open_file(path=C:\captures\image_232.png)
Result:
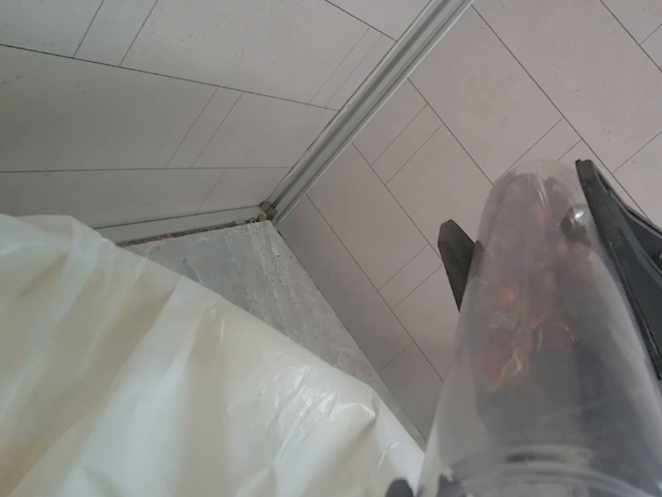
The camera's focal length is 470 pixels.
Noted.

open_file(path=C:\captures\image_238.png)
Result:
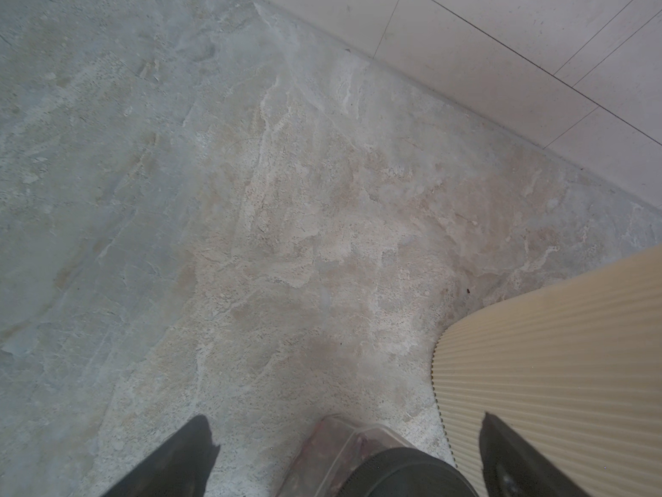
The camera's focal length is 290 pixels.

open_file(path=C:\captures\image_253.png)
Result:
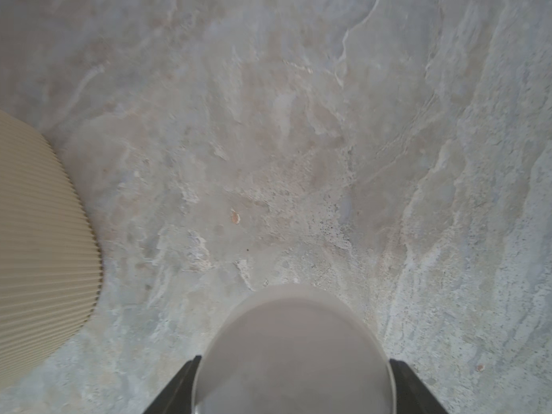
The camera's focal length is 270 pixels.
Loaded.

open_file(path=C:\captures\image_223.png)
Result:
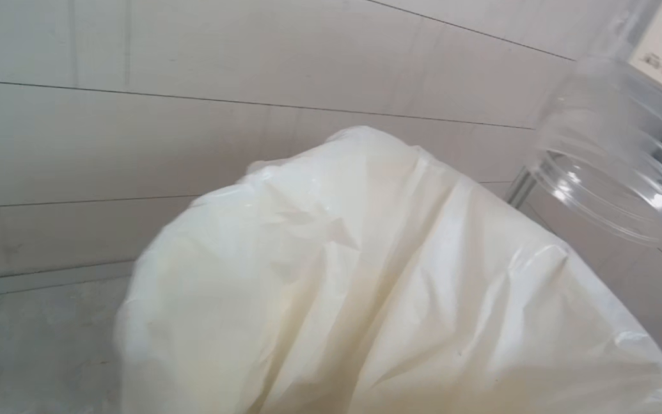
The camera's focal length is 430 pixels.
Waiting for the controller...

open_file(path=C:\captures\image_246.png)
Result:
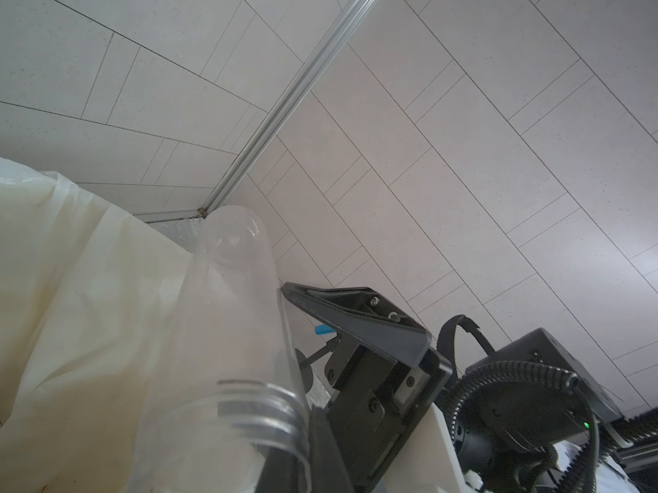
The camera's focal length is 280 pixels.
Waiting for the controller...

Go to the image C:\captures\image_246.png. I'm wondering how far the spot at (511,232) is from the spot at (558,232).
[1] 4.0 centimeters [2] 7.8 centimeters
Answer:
[2]
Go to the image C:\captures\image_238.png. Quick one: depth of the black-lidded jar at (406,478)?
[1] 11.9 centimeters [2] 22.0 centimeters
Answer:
[1]
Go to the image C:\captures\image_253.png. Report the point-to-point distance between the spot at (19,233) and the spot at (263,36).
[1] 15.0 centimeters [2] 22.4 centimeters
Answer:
[2]
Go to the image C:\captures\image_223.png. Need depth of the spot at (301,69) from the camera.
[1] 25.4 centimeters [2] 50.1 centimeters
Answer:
[2]
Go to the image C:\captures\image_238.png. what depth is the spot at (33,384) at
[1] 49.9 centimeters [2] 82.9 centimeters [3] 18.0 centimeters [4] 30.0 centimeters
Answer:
[3]
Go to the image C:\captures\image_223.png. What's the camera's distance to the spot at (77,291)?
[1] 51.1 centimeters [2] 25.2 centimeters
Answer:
[1]
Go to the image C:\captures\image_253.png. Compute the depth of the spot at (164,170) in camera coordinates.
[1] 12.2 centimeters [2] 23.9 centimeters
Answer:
[2]
